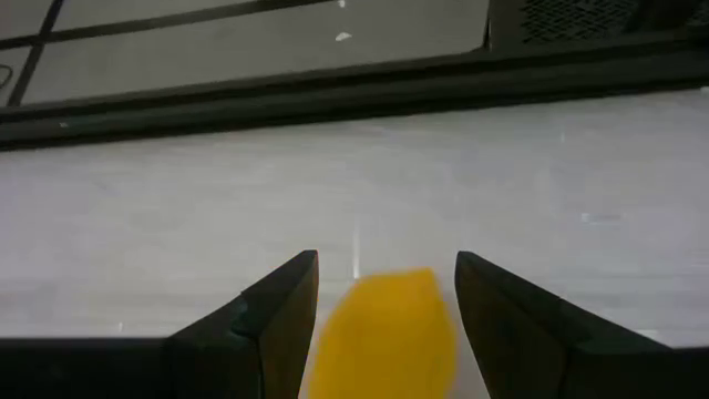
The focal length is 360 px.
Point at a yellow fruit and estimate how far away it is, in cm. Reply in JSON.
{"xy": [384, 358], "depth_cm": 13.5}
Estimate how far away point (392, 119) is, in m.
0.178
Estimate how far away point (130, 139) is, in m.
0.206
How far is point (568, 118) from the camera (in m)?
0.161
